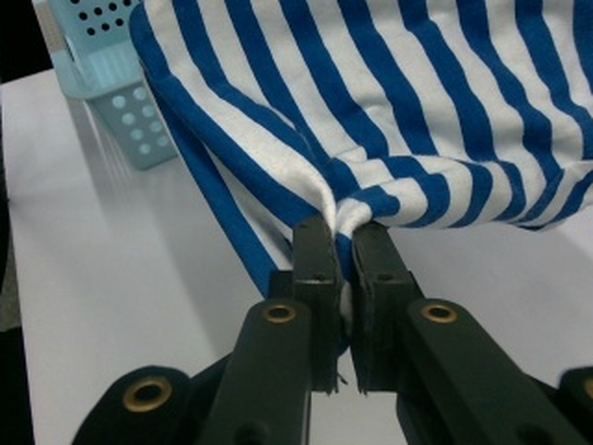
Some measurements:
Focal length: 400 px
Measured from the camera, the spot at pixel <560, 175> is 14.4 centimetres away.
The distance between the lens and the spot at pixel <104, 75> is 40.2 centimetres.
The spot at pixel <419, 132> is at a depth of 14.0 centimetres.
